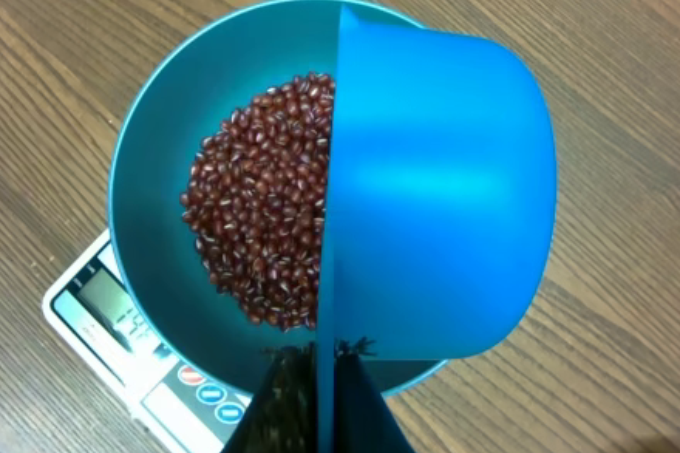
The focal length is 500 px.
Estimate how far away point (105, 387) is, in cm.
28.2
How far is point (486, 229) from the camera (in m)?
0.10
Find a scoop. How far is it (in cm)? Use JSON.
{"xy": [442, 192], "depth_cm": 10.2}
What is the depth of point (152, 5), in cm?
31.5
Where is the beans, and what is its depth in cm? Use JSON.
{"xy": [263, 207], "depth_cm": 24.3}
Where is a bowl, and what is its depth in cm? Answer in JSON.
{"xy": [156, 178], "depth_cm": 22.4}
